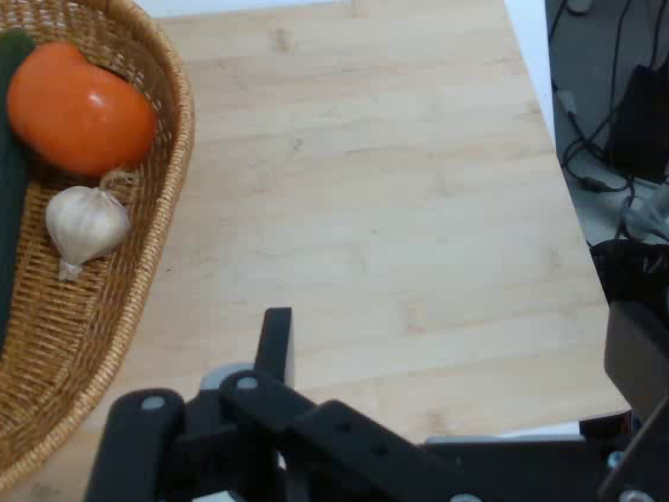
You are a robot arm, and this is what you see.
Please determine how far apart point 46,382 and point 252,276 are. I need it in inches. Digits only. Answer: 5.6
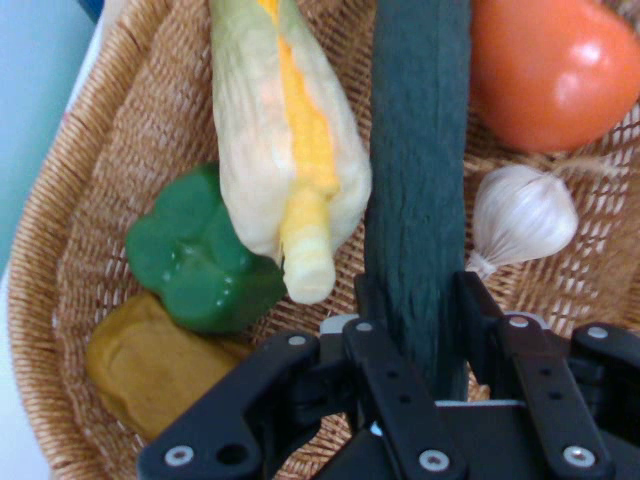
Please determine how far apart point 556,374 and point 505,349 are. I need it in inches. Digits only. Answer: 0.7
